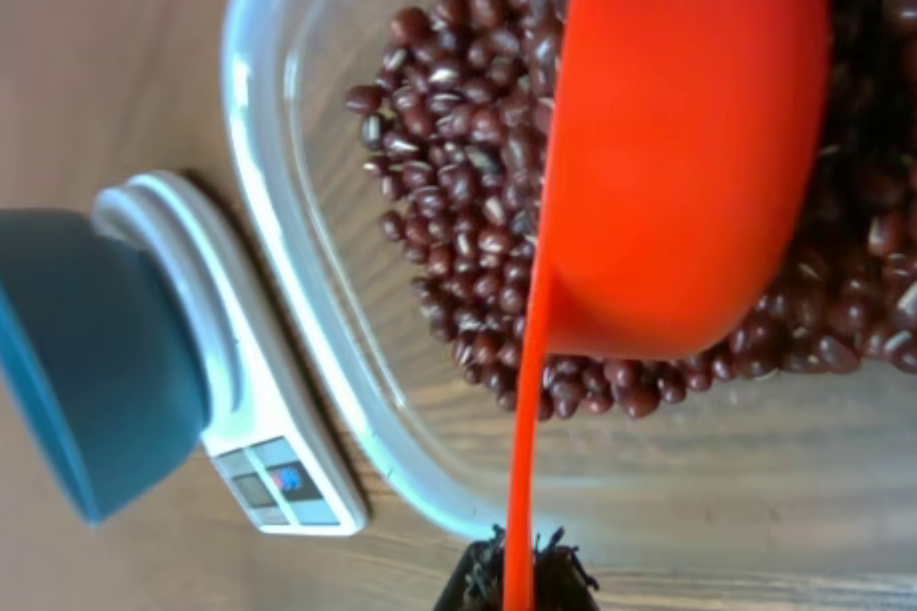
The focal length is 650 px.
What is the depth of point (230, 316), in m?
0.318
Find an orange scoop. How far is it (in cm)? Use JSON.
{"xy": [690, 100], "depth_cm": 8.3}
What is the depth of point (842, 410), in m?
0.145
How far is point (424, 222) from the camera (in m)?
0.144
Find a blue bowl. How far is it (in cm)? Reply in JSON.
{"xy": [82, 324], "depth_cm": 27.2}
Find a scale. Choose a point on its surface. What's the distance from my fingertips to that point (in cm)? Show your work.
Where the fingertips would meet: at (530, 578), depth ~ 9.5 cm
Scale: at (268, 444), depth ~ 34.6 cm
Ahead = object depth - fingertip depth = 34.6 - 9.5 = 25.1 cm
Right of the fingertips ~ -14.0 cm
Down from the fingertips ~ 2.1 cm
Distance = sqrt(ahead**2 + right**2 + down**2) = sqrt(25.1**2 + (-14.0)**2 + 2.1**2) = 28.8 cm
